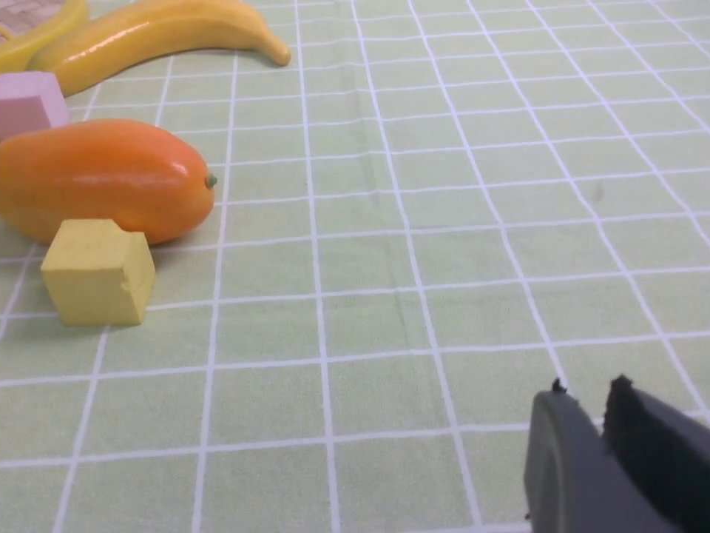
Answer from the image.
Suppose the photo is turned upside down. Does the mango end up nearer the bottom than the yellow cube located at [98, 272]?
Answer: yes
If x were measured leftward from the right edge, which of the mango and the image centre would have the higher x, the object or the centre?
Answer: the object
